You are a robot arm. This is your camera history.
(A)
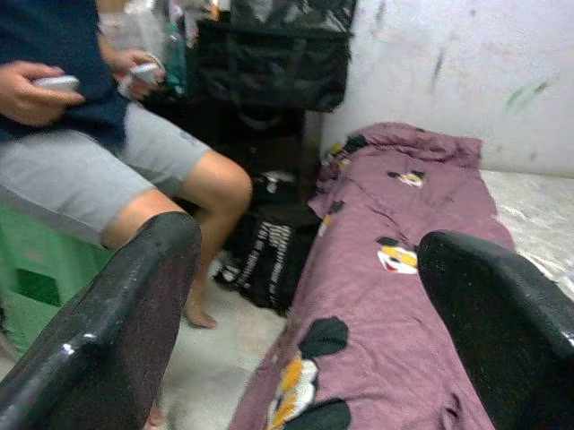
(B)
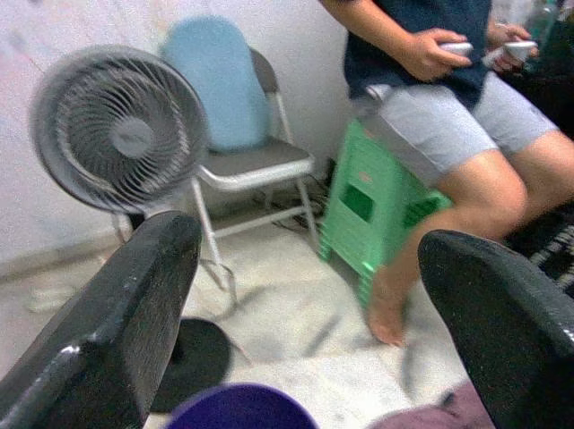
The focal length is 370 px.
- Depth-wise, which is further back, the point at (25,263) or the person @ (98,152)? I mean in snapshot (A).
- the point at (25,263)
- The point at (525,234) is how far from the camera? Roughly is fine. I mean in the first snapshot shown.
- ~93cm
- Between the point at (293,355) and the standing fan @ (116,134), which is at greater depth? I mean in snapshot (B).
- the point at (293,355)
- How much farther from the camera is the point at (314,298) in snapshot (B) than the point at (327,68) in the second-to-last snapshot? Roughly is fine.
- 21cm
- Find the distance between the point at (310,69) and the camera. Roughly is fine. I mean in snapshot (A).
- ~98cm
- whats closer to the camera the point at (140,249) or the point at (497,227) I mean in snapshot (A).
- the point at (140,249)
